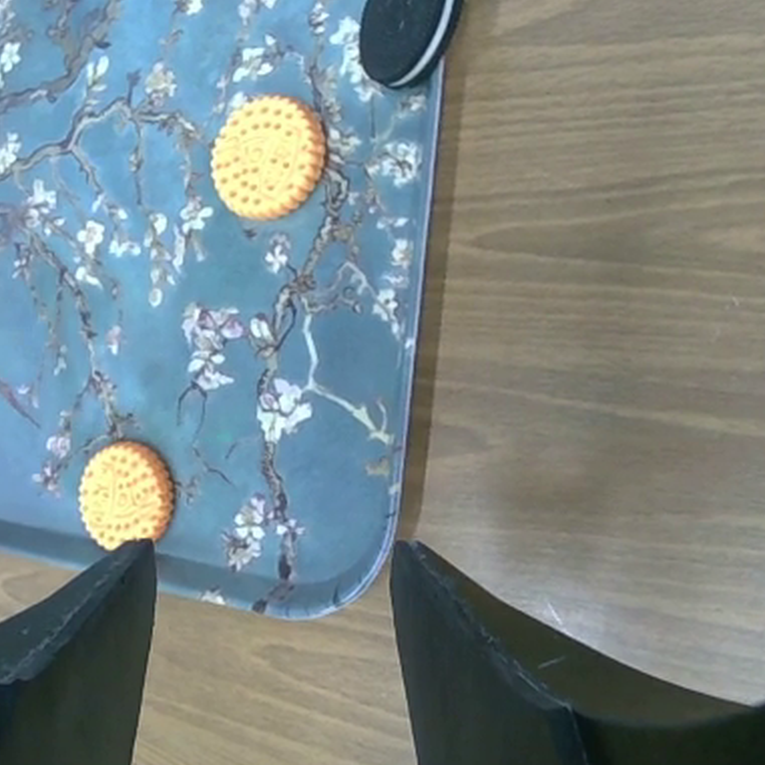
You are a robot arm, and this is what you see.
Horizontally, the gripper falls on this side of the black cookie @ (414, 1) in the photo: left
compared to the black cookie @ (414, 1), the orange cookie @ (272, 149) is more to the left in this shot.
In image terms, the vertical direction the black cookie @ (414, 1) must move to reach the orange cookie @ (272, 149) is down.
